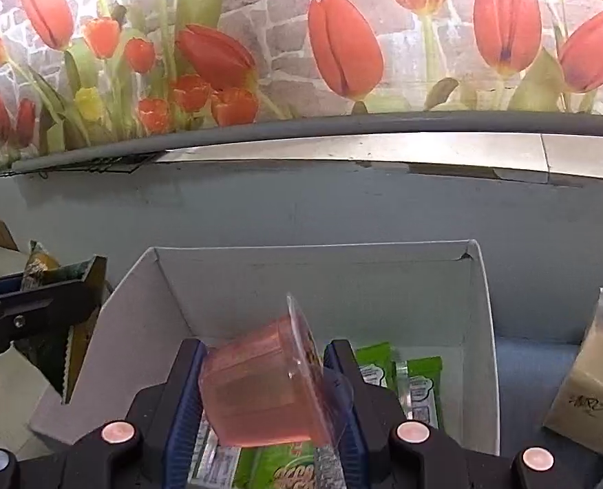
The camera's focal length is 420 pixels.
Input: Give me the range from the camera to the tulip mural at [339, 9]. Tell me briefly.
Output: Estimated at 32.0cm.
Input: Camera-wise, the pink jelly cup at [263, 398] or point [149, 284], which is closer? Answer in a sentence.
Output: The pink jelly cup at [263, 398] is nearer the lens.
Input: Give me the difference in range between point [54, 129] and point [93, 7], the first being farther. Tell me briefly.
Output: About 13.3cm.
Input: how much farther is point [93, 155] compared to point [119, 406]
Tell me briefly.
Output: About 17.9cm further away.
